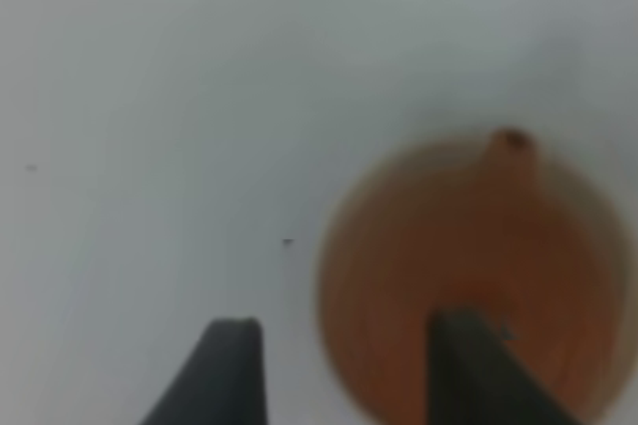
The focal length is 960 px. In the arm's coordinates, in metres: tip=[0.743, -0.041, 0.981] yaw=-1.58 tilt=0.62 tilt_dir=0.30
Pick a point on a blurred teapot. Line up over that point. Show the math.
Blurred teapot: at (490, 263)
Where the gripper would land: (416, 318)
Error right in the picture ≈ 0.024 m
Error up in the picture ≈ 0.016 m
Picture right, in the arm's axes = (cos(yaw), sin(yaw)) = (cos(-1.58), sin(-1.58)) = (-0.009, -1.000)
Picture up, in the arm's axes = (-sin(yaw), cos(yaw)) = (1.000, -0.009)
Move = error right × picture right + error up × picture up = 0.024 × (-0.009, -1.000) + 0.016 × (1.000, -0.009) = (0.016, -0.024) m
Goal = tip + move = (0.743, -0.041) + (0.016, -0.024) = (0.759, -0.065) m
Distance to move = √(0.016² + (-0.024)²) = 0.029 m
Lined up before the move (within 0.02 m)? 0.029 ≥ 0.02, so no
